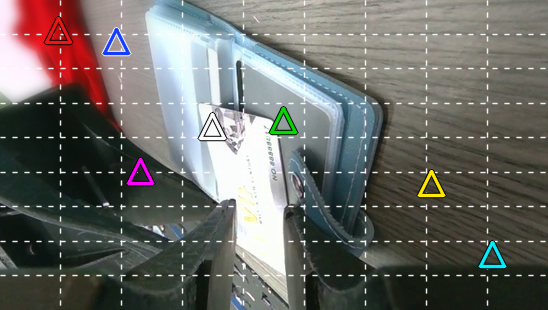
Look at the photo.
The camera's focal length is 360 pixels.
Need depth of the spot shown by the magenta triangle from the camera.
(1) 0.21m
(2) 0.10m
1
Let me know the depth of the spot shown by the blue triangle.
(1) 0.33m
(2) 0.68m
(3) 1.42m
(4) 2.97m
1
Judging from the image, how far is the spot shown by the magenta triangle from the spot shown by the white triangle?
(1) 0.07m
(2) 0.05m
1
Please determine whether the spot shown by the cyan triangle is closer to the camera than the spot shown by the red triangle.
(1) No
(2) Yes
2
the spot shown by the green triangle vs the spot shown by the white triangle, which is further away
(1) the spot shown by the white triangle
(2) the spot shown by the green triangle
1
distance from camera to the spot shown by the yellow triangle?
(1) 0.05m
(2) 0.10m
2
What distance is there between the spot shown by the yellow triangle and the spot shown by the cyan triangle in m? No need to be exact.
0.02m
